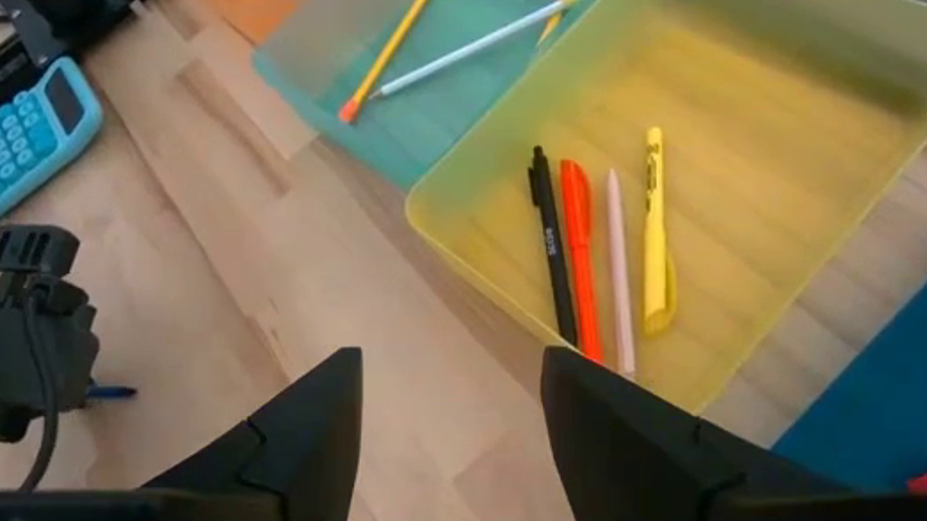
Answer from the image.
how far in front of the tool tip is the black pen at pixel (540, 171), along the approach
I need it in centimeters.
28.7 cm

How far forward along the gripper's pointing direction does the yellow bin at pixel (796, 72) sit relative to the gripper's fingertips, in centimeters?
29.3 cm

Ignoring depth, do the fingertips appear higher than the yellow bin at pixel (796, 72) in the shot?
no

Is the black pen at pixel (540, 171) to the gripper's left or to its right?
right

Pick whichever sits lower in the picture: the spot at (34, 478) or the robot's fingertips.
the spot at (34, 478)

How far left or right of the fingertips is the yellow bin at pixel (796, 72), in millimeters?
237 mm right

